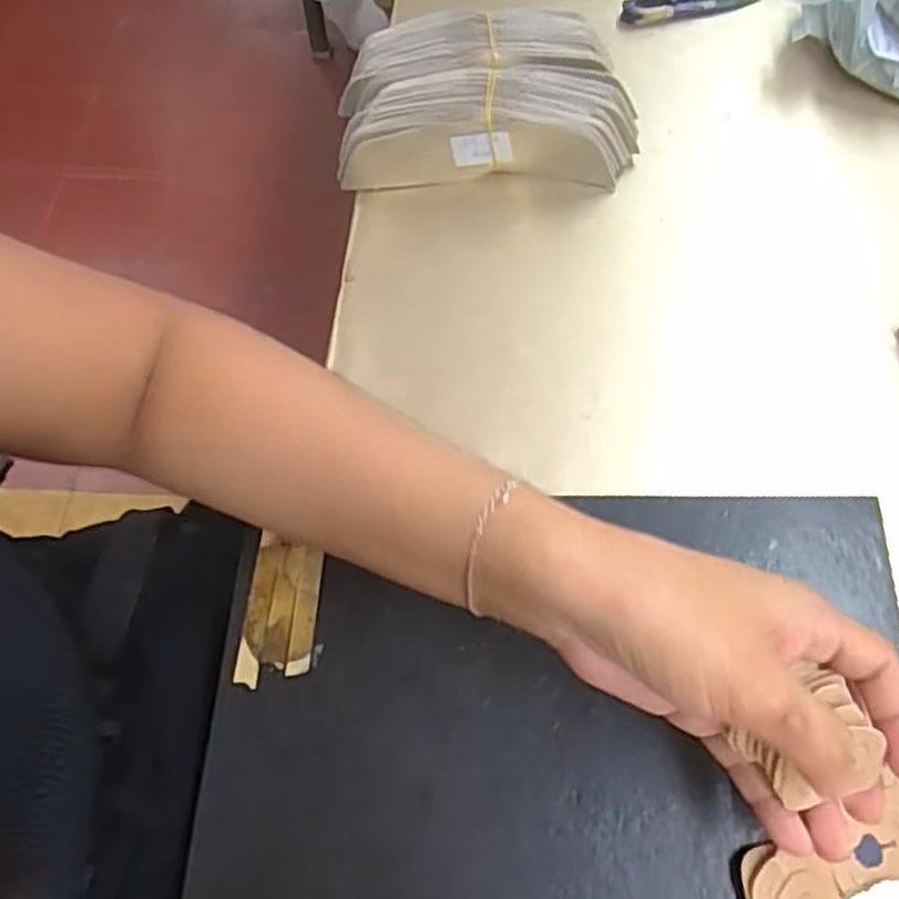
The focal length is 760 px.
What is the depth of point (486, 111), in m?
0.450
